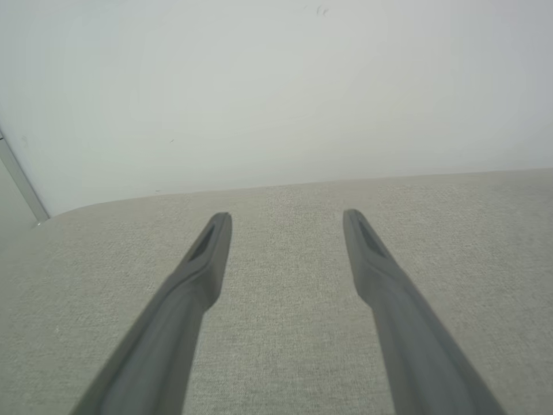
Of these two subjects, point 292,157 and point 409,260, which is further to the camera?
point 292,157

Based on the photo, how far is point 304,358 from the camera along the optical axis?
202 millimetres

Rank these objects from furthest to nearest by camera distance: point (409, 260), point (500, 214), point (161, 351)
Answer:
point (500, 214), point (409, 260), point (161, 351)

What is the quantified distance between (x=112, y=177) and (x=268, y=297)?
567 millimetres

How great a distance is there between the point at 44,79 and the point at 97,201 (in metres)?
0.272

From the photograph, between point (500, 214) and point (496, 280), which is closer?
point (496, 280)

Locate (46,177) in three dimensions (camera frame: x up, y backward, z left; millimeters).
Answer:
(68, -670, 523)

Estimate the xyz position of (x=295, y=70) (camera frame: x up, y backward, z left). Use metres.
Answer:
(0.259, -0.523, -0.036)

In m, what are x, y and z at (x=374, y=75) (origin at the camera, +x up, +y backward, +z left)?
(0.254, -0.518, -0.187)

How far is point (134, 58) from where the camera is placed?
1.731 ft

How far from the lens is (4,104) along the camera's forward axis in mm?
581

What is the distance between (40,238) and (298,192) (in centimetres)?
36.5

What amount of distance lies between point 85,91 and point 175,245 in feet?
1.430

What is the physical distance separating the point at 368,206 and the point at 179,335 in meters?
0.329

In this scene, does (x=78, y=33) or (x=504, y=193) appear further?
(x=78, y=33)

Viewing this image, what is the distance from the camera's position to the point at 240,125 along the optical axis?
58.3cm

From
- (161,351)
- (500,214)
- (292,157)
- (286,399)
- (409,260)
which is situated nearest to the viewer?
(161,351)

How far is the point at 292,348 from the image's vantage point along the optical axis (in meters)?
0.209

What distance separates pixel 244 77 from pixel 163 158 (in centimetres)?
24.9

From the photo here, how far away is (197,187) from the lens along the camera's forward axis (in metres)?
0.664

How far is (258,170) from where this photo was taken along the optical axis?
63.2 cm

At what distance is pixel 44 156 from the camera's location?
2.106 feet

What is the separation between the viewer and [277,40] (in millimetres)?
499
